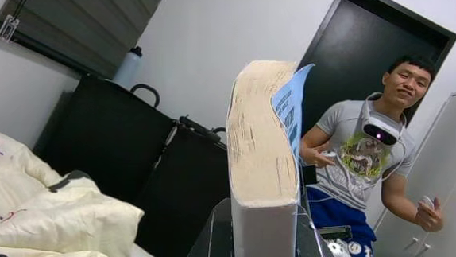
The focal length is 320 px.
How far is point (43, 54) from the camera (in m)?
1.184
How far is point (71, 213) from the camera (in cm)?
61.4
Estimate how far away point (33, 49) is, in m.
1.127
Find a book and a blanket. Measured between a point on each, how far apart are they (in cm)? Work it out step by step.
Book: at (264, 110), depth ≈ 8.0 cm
Blanket: at (52, 239), depth ≈ 57.3 cm
Offset across the image ≈ 36.3 cm
Depth offset = 57.3 - 8.0 = 49.3 cm
Distance = √(offset across the image² + depth offset²) = √(36.3² + 49.3²) = 61.2 cm
